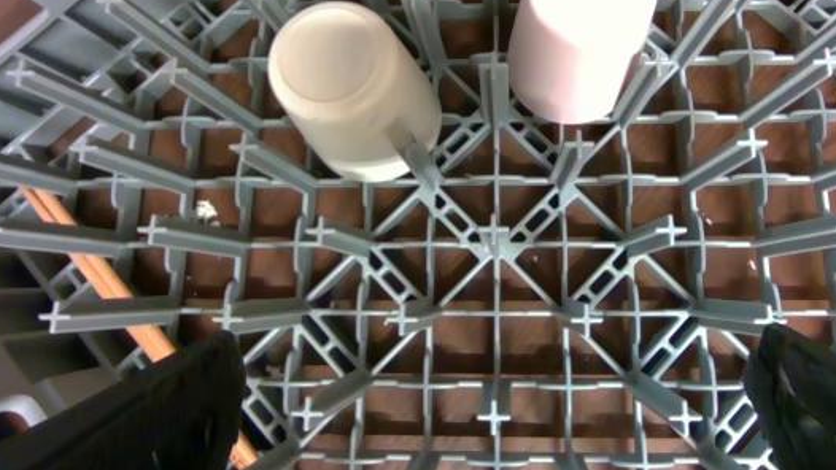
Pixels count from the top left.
Input: From the camera's view, which side of the white cup seen at (353, 91) faces away from the pink cup seen at (580, 19), left or right, so a sideways reach there won't hit the pink cup seen at (580, 19)?
Output: Left
Input: Horizontally in the camera view, the space between the white cup seen at (353, 91) and the pink cup seen at (580, 19) lies on which side of the white cup seen at (353, 91), left or right?
Output: Right
Input: Ranking the objects by how close they appear to the image's bottom edge, closest first, does the white cup seen at (353, 91) rank above the pink cup seen at (580, 19)?
Output: Yes
